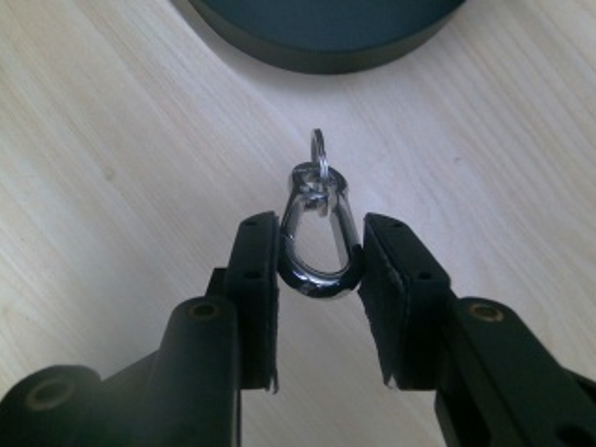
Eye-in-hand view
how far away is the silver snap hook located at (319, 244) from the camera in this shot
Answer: 190 millimeters
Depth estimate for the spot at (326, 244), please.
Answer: 190 millimeters
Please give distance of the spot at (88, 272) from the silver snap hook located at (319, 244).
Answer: 110 millimeters
